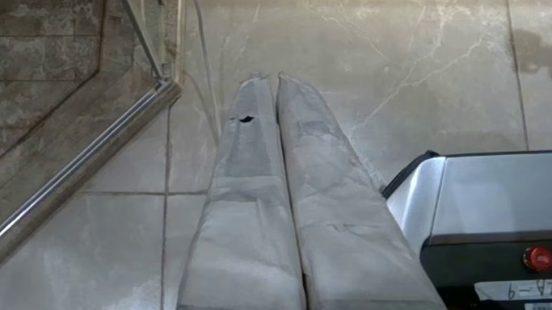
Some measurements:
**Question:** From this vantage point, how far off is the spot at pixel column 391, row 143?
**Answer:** 0.805m

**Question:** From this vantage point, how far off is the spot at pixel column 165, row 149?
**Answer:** 0.784m

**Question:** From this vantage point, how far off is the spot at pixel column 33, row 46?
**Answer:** 0.775m

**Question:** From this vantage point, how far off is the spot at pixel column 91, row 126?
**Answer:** 0.756m

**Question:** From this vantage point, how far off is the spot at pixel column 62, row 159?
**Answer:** 0.740m

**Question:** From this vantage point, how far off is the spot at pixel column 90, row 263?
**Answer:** 0.738m

